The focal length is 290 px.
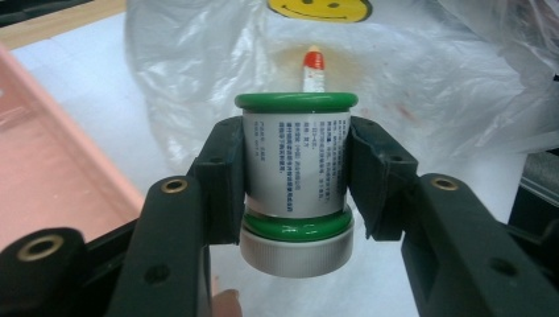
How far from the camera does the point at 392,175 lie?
6.5 cm

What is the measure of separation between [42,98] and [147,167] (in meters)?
0.088

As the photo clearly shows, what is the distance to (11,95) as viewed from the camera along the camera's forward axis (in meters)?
0.246

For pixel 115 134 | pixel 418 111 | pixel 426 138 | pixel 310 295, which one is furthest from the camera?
pixel 418 111

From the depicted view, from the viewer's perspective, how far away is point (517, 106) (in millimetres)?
239

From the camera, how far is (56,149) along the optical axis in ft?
0.768

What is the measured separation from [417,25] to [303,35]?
0.179m

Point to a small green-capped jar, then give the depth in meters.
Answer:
(294, 190), 0.078 meters

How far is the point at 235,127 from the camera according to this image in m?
0.086

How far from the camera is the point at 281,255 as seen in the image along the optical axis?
0.273ft

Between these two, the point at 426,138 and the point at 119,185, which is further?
the point at 426,138

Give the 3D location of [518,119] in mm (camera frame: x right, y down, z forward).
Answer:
(199, -33, 236)

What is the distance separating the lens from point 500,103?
0.279m

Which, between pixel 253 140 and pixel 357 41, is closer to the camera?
pixel 253 140

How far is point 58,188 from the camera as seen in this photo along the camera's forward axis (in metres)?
0.215

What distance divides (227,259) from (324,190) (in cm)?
13.9

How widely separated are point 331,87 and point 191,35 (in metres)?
0.185

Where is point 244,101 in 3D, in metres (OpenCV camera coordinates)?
(-0.010, -0.016, 0.079)
